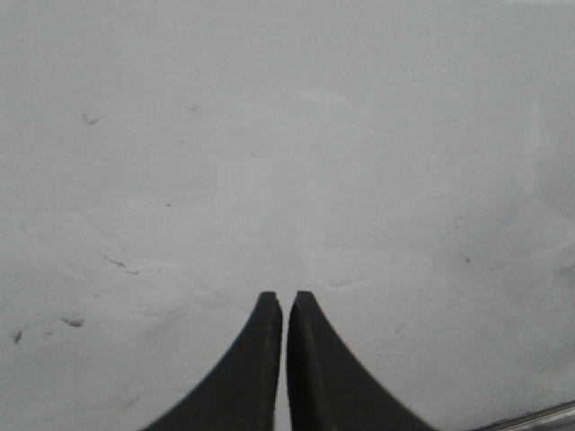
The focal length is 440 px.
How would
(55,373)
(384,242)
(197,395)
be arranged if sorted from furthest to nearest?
(384,242)
(55,373)
(197,395)

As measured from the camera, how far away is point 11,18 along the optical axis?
0.126 m

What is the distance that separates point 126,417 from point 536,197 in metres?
0.199

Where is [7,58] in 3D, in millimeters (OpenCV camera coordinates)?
(-80, -39, 127)

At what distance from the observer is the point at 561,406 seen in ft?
0.982

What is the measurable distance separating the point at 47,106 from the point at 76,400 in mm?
102

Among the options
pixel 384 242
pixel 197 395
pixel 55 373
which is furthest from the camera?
pixel 384 242

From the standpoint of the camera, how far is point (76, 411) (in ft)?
0.526

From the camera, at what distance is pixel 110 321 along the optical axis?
154 mm

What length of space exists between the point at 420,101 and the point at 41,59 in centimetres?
12.9

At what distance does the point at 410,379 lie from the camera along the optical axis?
0.223 m

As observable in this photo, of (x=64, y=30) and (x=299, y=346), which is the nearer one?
(x=299, y=346)

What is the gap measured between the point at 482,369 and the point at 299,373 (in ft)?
0.649

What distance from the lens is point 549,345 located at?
0.855ft

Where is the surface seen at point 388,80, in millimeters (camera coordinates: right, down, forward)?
(37, -43, 165)

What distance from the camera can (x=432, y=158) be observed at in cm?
18.0

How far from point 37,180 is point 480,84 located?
0.164 m

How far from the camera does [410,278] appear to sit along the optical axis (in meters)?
0.196

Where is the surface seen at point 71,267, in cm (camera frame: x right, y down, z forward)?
(-7.1, 2.3, 14.6)

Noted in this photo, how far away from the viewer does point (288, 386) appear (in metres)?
0.108

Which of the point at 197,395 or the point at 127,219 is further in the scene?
the point at 127,219

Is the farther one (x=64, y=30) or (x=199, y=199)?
(x=199, y=199)

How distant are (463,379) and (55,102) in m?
0.233
